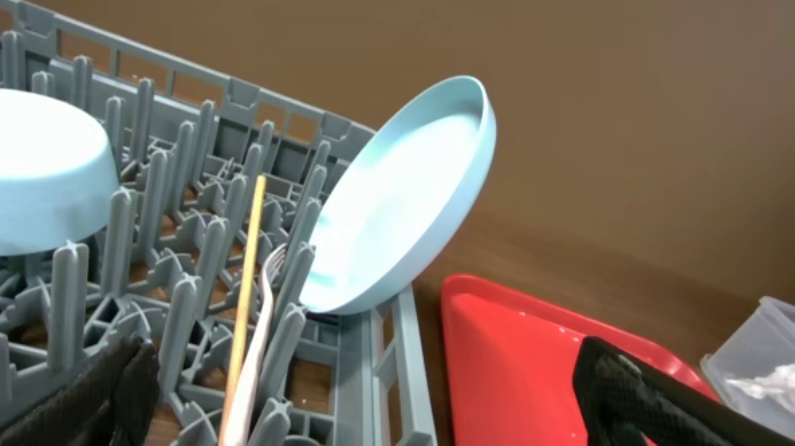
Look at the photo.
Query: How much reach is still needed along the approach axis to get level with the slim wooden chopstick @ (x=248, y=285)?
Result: 13.3 cm forward.
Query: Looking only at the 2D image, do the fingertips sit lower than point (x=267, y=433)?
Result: No.
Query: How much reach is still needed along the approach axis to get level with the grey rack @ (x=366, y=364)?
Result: 10.7 cm forward.
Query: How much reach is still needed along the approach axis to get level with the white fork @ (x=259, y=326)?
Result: 12.0 cm forward.
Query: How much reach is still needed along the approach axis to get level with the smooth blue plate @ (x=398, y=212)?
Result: 21.3 cm forward.
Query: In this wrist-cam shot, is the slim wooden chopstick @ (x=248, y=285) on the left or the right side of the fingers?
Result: Left!
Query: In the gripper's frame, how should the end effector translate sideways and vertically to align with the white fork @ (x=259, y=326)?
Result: The alignment correction needed for the white fork @ (x=259, y=326) in gripper coordinates is 6.0 cm left and 9.7 cm down.
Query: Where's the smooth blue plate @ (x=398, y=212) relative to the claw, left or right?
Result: It's right for the smooth blue plate @ (x=398, y=212).
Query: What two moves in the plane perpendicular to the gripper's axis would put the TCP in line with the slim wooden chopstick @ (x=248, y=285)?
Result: Move the gripper 6.7 cm left and 7.9 cm down.
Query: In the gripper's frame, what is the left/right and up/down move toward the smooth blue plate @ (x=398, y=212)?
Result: Aligning the claw with the smooth blue plate @ (x=398, y=212) in the end effector's frame takes 2.4 cm right and 7.2 cm down.
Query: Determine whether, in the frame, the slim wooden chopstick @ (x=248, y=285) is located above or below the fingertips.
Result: In the frame, the slim wooden chopstick @ (x=248, y=285) is above the fingertips.
